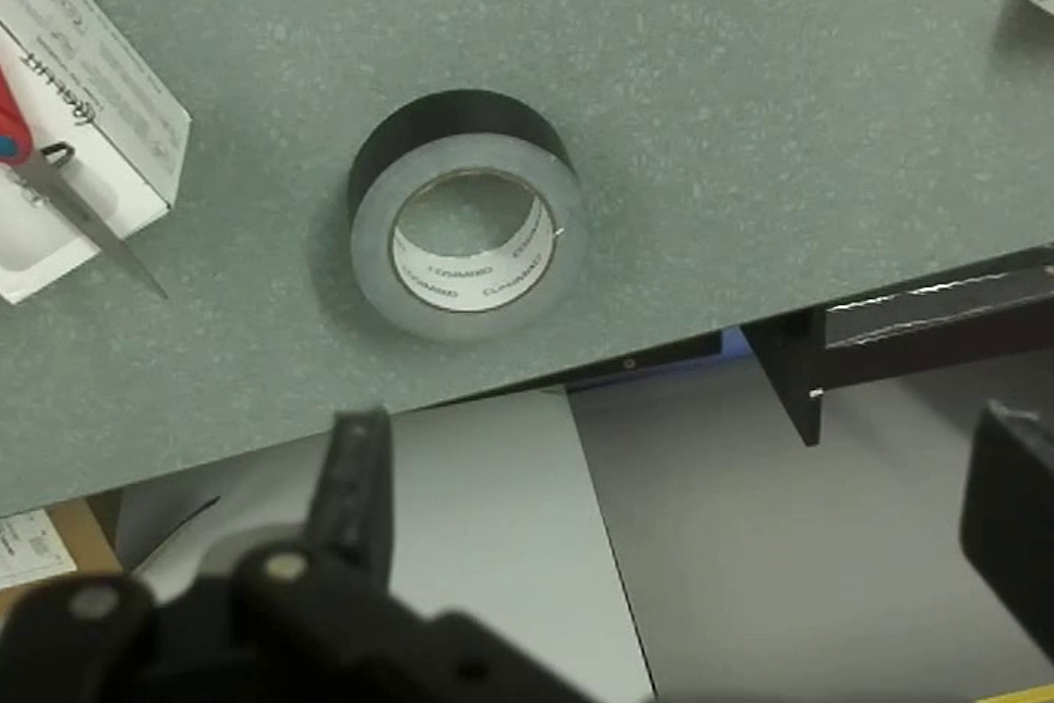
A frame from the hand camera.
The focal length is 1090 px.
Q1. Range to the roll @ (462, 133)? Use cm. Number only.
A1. 48.7

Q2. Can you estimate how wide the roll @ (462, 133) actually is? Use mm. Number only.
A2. 108

